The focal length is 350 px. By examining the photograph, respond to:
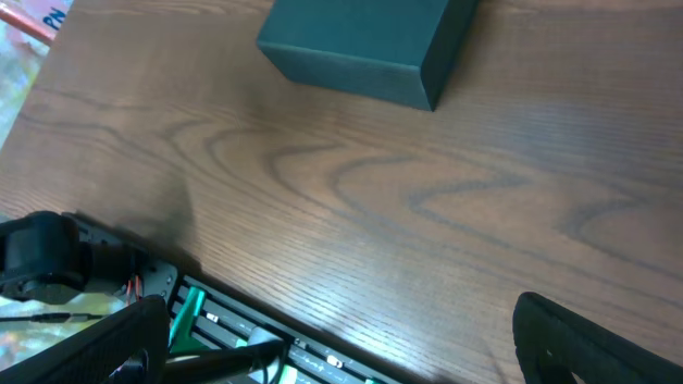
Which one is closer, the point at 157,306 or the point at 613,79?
the point at 157,306

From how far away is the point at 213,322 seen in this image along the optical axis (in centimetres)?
39.9

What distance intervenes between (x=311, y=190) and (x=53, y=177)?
54.6 centimetres

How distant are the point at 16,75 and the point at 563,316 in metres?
1.329

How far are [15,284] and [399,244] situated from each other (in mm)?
359

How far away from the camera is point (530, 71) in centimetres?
35.2

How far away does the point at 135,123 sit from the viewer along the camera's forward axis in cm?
58.4

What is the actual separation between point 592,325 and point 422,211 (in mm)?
286

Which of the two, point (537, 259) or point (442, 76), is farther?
point (442, 76)

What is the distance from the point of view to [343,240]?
38.4cm

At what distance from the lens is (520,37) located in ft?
1.195

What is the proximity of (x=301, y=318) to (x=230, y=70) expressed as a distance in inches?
14.63

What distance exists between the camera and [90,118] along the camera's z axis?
2.107 feet

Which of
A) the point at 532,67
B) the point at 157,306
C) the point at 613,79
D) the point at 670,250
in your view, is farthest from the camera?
the point at 532,67

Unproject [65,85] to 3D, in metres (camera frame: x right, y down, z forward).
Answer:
(-0.567, -0.219, 0.709)

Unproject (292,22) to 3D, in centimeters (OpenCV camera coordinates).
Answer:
(-5.4, -18.6, 38.4)

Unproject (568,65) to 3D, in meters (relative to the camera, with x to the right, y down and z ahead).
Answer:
(0.218, -0.121, 0.339)

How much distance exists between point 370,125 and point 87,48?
2.206 ft

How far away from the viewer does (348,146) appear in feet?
1.350

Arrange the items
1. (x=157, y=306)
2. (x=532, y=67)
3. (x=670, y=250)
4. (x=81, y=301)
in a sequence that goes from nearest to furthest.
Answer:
(x=157, y=306), (x=670, y=250), (x=532, y=67), (x=81, y=301)

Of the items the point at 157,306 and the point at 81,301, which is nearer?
the point at 157,306

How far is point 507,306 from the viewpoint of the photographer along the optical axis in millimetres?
308

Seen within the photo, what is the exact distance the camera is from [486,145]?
1.149 feet
